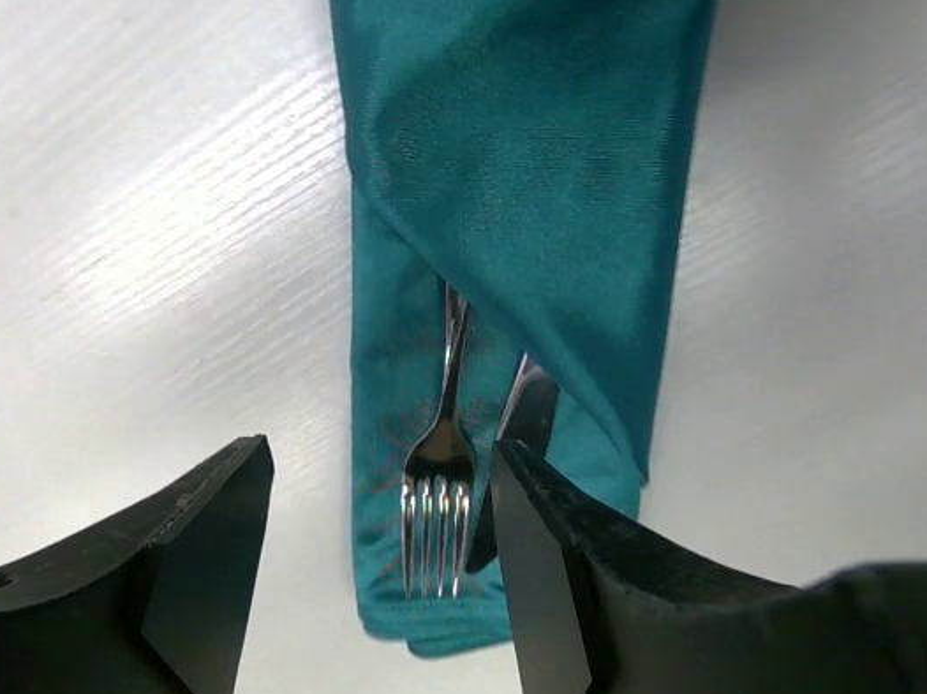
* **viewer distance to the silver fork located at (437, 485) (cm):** 22.1
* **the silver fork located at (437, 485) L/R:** right
